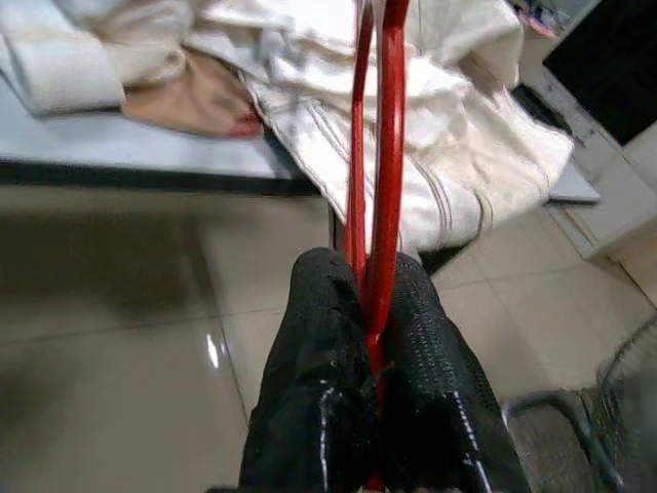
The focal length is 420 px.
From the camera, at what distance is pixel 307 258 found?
77 millimetres

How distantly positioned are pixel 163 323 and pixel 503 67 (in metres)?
0.804

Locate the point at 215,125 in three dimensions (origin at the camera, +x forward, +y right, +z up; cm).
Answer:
(23.7, -6.6, 6.9)

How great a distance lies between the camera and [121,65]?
198mm

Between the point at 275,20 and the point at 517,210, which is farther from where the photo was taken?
the point at 517,210

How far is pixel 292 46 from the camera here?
26.8 cm

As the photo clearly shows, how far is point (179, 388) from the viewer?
85.2cm

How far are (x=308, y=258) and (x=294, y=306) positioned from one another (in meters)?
0.012

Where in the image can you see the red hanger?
(376, 155)

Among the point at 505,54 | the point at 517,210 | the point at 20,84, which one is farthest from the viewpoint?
the point at 505,54

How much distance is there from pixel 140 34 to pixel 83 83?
4.2cm

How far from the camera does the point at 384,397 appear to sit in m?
0.062

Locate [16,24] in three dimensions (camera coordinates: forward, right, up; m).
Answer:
(0.180, -0.136, 0.097)

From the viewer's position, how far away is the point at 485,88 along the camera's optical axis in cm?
50.4

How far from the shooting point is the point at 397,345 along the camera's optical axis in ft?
0.205

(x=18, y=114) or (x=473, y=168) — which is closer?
(x=18, y=114)

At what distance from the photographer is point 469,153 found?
393mm

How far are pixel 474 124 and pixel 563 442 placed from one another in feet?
1.960
